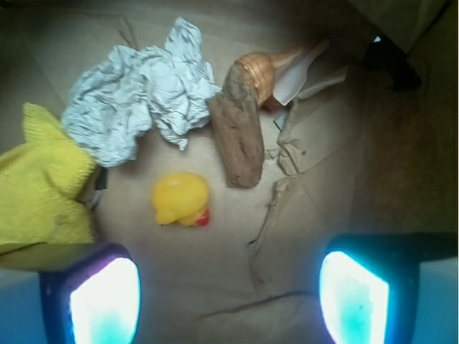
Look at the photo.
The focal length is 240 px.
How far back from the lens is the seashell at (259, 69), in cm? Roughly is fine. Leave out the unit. 11
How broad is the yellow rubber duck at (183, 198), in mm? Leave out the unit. 31
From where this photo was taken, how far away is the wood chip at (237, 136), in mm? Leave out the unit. 112
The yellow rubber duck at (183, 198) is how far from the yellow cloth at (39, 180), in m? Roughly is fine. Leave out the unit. 0.07
